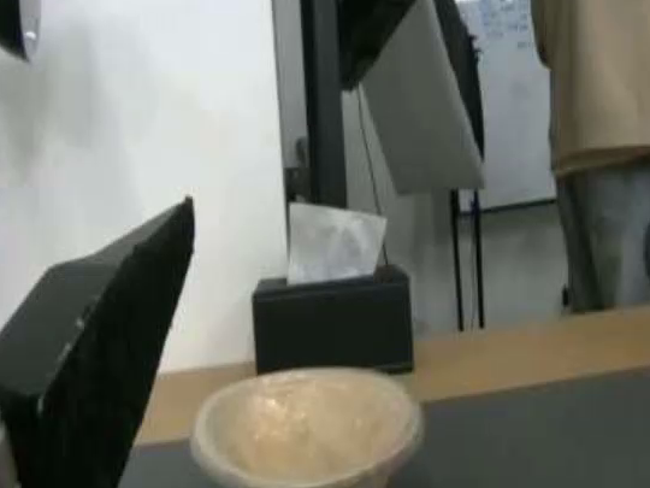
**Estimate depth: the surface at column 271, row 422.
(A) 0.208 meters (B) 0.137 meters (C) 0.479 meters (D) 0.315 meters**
(C) 0.479 meters

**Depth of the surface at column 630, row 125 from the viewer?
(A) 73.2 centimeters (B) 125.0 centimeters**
(B) 125.0 centimeters

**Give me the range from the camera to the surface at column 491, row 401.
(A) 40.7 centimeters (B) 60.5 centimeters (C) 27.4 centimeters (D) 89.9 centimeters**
(B) 60.5 centimeters

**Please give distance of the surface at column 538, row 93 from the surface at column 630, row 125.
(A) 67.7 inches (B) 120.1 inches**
(A) 67.7 inches

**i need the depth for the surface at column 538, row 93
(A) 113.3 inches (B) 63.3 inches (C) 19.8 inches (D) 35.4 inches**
(A) 113.3 inches

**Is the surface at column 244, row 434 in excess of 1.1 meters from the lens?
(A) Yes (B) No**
(B) No

